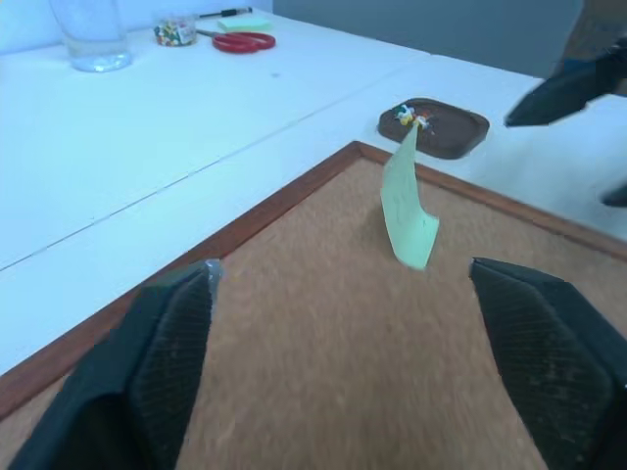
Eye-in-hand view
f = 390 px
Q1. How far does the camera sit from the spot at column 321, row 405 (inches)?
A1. Approximately 6.2 in

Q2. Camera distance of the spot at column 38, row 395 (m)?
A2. Approximately 0.156 m

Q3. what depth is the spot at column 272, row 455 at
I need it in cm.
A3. Approximately 14.4 cm

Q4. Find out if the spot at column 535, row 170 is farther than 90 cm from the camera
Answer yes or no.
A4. No

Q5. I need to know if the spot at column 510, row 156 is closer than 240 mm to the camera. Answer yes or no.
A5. No

